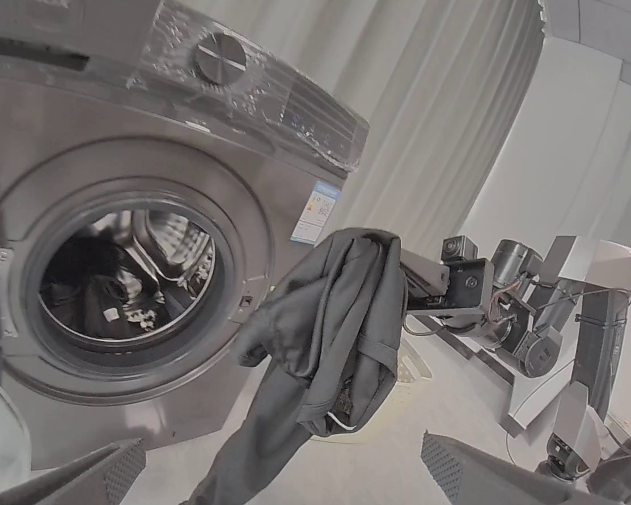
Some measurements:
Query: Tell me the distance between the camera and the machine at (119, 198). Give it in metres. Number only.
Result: 0.294
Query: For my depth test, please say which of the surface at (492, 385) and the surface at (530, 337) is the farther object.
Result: surface at (492, 385)
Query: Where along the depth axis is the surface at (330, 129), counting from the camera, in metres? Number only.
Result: 0.438
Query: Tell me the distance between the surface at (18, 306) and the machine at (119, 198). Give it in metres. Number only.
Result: 0.193
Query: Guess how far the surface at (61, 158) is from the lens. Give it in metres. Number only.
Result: 0.231
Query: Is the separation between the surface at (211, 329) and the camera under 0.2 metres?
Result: No
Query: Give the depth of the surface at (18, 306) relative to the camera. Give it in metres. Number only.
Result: 0.249
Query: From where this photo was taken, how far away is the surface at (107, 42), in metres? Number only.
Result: 0.204
